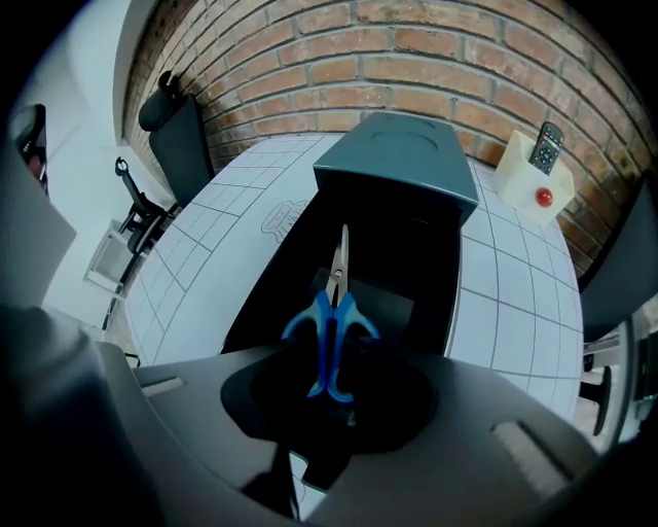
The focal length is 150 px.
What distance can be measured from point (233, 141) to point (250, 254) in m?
0.581

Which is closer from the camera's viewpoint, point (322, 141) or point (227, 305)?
point (227, 305)

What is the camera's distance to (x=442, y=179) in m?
0.102

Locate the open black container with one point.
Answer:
(279, 279)

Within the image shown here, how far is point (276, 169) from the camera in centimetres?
27.5

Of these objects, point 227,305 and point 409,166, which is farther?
point 227,305

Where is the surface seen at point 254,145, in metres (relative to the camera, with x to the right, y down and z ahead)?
(-0.228, -0.346, 0.378)

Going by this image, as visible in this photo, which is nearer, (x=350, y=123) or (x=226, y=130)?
(x=350, y=123)

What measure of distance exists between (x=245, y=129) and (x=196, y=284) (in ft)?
1.735

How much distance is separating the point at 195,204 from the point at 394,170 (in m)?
0.390

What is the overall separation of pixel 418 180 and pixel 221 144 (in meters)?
0.768

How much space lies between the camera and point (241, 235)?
0.653 ft

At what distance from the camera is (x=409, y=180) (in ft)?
0.344

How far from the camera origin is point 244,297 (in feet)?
0.506

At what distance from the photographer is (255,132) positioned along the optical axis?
388 mm

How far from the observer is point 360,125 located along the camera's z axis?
177 millimetres

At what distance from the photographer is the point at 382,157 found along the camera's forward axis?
12.4 cm

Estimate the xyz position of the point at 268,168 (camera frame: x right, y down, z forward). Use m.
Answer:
(-0.127, -0.191, 0.282)
